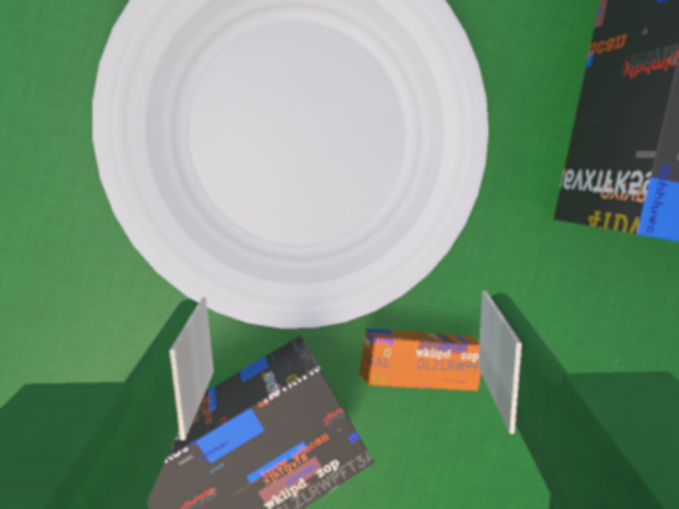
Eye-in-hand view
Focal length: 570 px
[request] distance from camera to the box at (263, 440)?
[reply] 12.4 in, roughly.
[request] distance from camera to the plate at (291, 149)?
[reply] 13.7 in, roughly.
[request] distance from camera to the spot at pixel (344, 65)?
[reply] 13.7 in, roughly.
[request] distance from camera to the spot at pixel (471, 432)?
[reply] 16.3 in, roughly.
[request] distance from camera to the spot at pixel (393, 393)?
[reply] 15.6 in, roughly.
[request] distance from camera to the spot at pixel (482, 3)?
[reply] 14.4 in, roughly.
